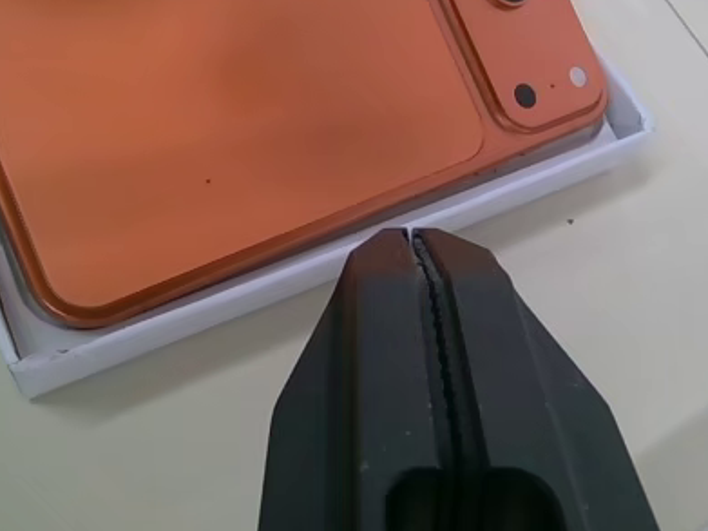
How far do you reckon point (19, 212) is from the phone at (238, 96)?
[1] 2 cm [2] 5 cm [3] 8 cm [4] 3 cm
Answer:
2
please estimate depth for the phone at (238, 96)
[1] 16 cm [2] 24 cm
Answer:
1
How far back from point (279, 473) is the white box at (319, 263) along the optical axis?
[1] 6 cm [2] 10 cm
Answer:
2
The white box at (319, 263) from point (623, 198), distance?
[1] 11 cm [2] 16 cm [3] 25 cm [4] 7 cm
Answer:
1
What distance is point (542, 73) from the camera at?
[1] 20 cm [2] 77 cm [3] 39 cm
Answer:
1
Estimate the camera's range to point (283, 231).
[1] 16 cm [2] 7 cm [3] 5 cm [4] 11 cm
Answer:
1
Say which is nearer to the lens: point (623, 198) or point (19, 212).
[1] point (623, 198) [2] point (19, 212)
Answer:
2
